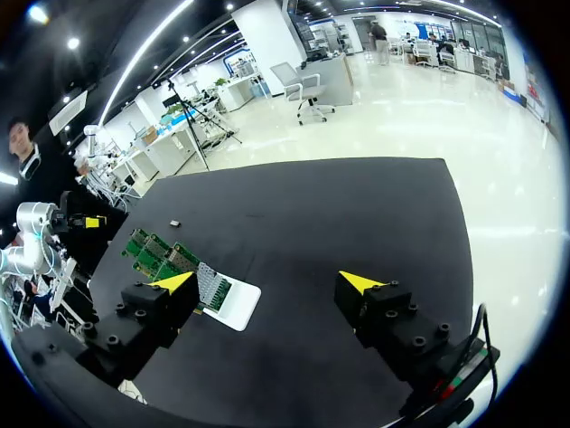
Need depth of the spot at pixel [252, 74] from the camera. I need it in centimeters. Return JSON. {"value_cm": 361.7}
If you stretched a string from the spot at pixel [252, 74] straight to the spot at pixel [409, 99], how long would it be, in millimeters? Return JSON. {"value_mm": 3473}
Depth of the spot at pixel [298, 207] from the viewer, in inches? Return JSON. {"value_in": 14.7}
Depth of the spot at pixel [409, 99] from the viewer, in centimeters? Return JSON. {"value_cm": 205.4}
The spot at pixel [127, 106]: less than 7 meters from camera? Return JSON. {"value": true}
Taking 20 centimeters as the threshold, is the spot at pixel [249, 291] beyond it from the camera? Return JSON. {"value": true}
